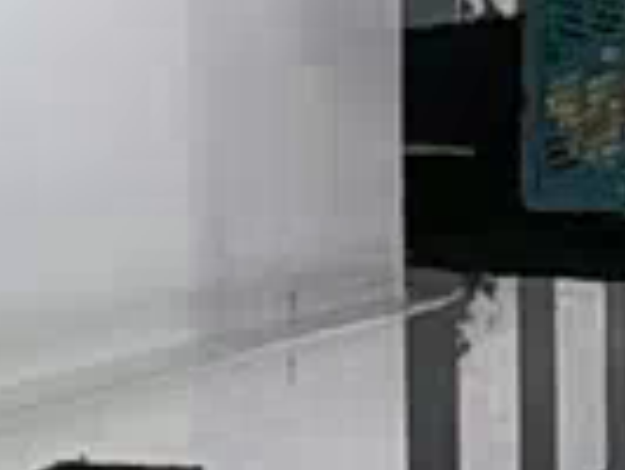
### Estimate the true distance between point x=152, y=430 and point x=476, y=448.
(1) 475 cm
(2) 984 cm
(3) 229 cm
3

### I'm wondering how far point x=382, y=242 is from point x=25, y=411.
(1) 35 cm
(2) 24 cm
1

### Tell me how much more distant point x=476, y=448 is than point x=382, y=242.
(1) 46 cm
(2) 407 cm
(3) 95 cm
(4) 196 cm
4

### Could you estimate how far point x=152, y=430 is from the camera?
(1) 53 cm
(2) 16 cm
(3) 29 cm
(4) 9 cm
1

